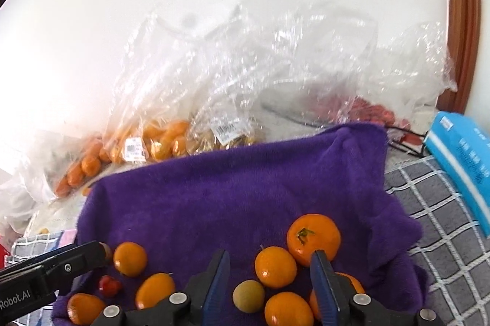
In image terms, the vertical direction the purple towel at pixel x=235, y=200 must move to reach the small orange at pixel x=275, y=263 is down.
Pushing the small orange at pixel x=275, y=263 to the purple towel at pixel x=235, y=200 moves it, in depth from the camera, farther
